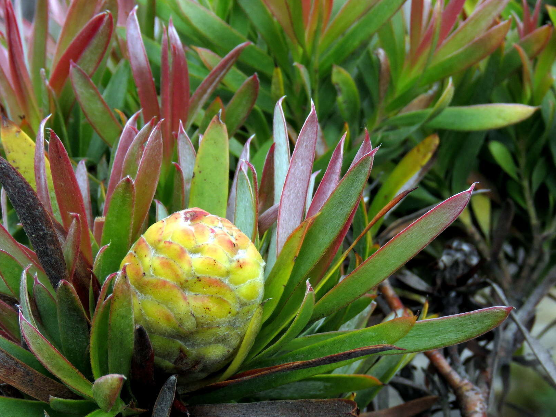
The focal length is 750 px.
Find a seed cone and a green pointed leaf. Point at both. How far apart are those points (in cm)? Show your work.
Seed cone: pixel (195, 290), depth ≈ 16.8 cm
Green pointed leaf: pixel (392, 255), depth ≈ 17.7 cm
Gap across the image ≈ 4.6 cm
Depth gap = 17.7 − 16.8 = 0.9 cm
Distance = √(gap across the image² + depth gap²) = √(4.6² + 0.9²) = 4.7 cm
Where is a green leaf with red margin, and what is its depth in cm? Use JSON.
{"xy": [326, 230], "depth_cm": 18.0}
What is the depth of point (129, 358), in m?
0.17
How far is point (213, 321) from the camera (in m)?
0.17
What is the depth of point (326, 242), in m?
0.18
